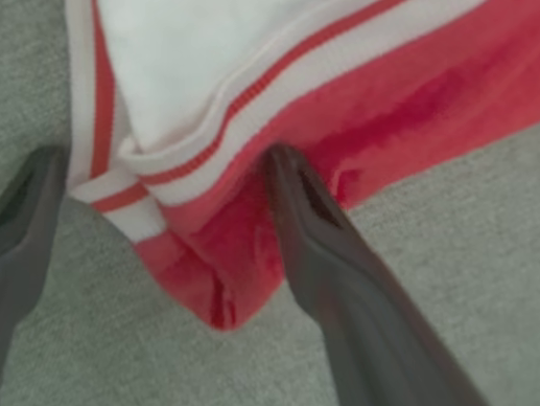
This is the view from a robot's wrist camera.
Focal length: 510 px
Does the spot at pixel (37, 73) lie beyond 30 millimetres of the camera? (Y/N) Y.
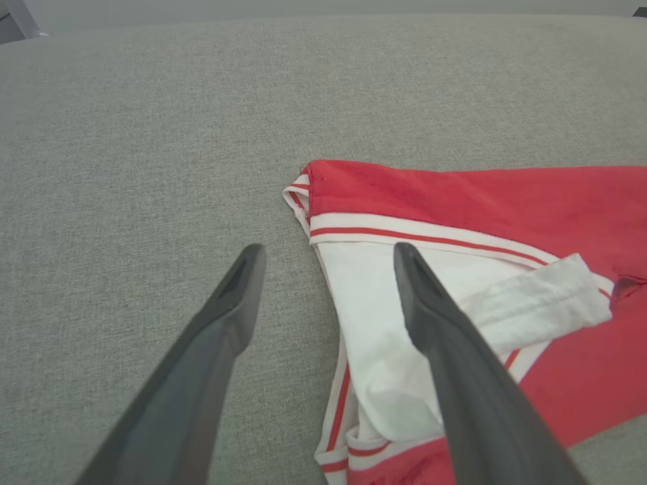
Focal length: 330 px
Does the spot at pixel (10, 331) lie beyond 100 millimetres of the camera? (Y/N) Y.
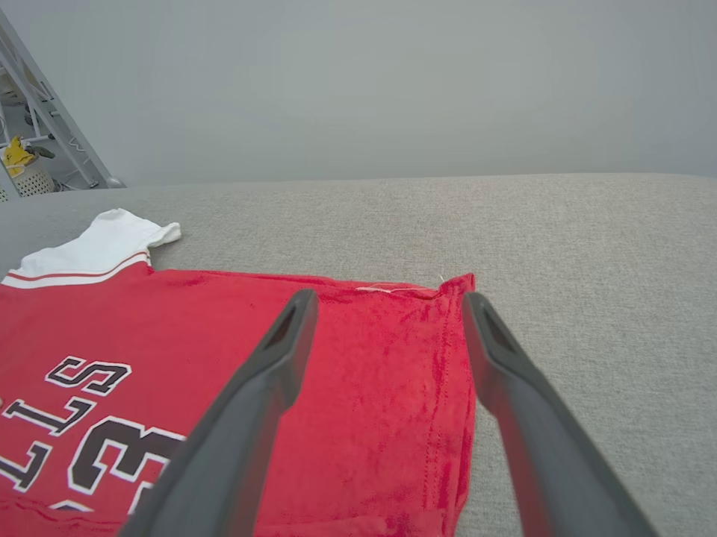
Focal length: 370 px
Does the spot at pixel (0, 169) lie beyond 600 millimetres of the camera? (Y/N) Y.
